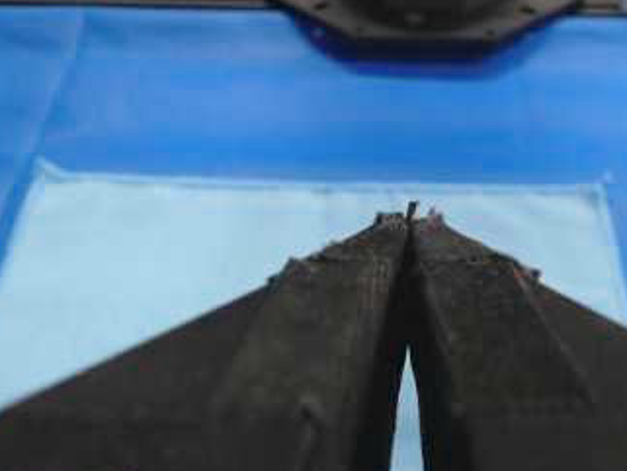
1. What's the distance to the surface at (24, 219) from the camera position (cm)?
~62.0cm
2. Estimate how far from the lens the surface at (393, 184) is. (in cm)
~64.2cm
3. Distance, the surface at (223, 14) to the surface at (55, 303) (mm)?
~308mm
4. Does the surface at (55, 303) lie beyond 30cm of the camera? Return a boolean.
True
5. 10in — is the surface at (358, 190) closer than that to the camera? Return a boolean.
False
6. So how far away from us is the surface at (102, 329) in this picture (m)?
~0.552m
